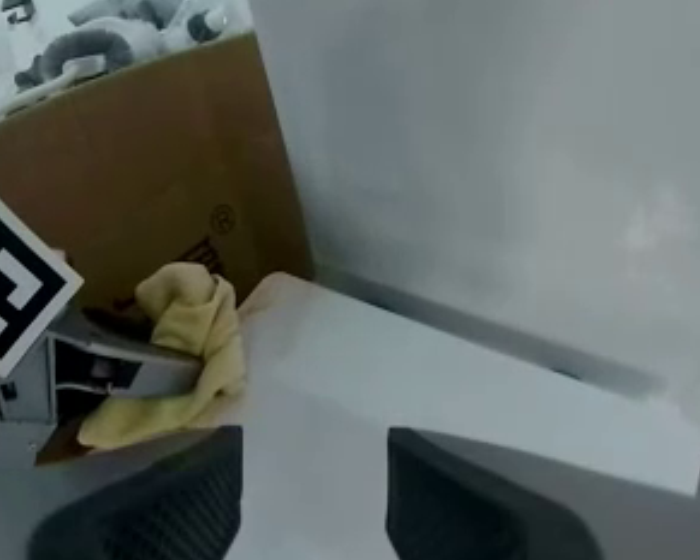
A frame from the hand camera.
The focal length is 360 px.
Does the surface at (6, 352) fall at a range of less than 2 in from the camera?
Nope

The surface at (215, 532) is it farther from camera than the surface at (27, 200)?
Nope

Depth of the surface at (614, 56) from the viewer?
Approx. 5.3 in

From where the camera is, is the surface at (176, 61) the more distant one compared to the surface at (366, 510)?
Yep

